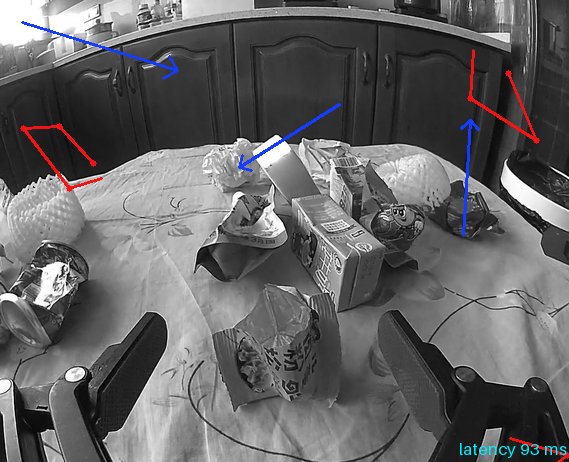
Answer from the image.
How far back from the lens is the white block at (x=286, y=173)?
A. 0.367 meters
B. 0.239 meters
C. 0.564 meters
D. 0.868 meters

B. 0.239 meters

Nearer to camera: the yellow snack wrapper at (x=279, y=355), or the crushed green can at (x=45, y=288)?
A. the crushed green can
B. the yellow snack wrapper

B. the yellow snack wrapper

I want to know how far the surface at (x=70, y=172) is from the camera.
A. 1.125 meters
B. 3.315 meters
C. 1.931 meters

A. 1.125 meters

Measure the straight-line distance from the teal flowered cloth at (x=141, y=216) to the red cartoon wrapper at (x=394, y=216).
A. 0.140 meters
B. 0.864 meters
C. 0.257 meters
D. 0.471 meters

C. 0.257 meters

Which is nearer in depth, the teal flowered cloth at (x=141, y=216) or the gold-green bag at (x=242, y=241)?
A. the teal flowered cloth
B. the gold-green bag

B. the gold-green bag

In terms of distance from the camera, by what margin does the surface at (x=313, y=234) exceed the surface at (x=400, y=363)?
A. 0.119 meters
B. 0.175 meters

A. 0.119 meters

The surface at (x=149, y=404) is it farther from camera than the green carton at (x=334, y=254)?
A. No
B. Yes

A. No

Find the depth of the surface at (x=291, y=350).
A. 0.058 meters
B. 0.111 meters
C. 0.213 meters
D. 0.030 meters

B. 0.111 meters

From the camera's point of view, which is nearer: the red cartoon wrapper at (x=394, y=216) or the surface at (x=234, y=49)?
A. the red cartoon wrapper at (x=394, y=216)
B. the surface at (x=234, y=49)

A. the red cartoon wrapper at (x=394, y=216)

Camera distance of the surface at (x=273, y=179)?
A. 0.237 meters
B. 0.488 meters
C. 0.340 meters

A. 0.237 meters

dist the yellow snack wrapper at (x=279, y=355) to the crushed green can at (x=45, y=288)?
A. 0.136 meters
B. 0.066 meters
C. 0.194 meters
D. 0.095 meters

C. 0.194 meters

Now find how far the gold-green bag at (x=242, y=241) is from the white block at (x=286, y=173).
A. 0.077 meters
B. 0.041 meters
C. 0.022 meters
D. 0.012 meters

A. 0.077 meters

